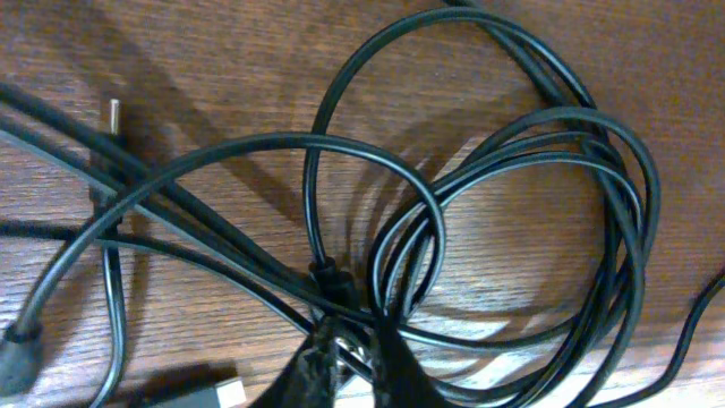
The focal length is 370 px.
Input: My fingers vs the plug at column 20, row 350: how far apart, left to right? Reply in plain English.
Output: Looks like 84 millimeters to the left.
